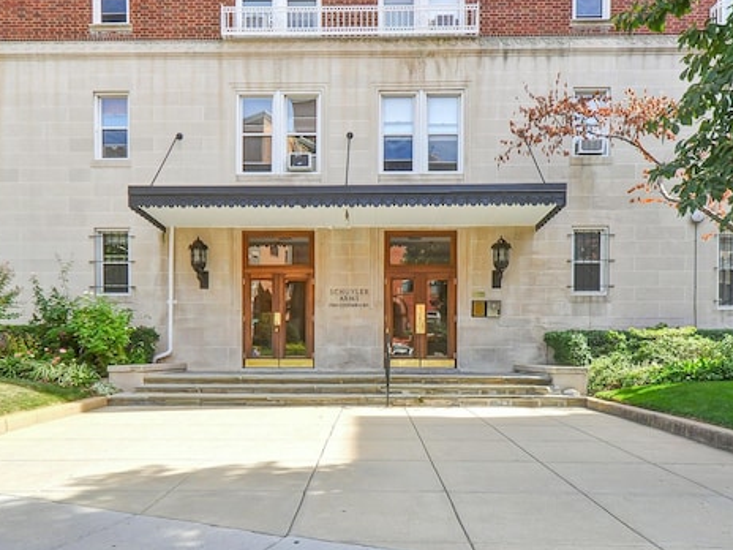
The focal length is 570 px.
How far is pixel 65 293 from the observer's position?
14.5 metres

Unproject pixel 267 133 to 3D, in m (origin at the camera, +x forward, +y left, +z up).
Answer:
(14.86, 2.59, 3.71)

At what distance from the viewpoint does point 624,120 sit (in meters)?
12.5

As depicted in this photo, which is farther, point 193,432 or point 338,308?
point 338,308

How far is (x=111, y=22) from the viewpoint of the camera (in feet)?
48.8

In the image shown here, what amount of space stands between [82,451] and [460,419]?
586 centimetres

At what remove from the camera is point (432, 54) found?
47.8ft

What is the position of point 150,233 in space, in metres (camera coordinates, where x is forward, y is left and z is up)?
(14.63, 5.56, 1.08)

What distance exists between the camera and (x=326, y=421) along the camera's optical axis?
953cm

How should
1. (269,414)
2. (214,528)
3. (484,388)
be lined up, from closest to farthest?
1. (214,528)
2. (269,414)
3. (484,388)

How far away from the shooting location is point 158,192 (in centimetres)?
1230

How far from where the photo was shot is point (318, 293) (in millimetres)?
14597

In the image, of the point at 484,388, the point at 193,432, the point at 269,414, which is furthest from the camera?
the point at 484,388

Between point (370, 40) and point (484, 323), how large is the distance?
783 centimetres

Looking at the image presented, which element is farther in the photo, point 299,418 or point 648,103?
point 648,103

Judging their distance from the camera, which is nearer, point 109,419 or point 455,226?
point 109,419

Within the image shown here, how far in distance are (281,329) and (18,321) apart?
674 centimetres

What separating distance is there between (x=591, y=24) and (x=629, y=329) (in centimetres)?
784

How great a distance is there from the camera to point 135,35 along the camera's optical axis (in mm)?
14752

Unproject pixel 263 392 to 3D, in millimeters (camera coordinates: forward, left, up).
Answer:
(12010, 2182, -2482)

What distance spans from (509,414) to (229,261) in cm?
799

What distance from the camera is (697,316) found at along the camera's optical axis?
47.3 ft

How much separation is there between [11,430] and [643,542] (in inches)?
338
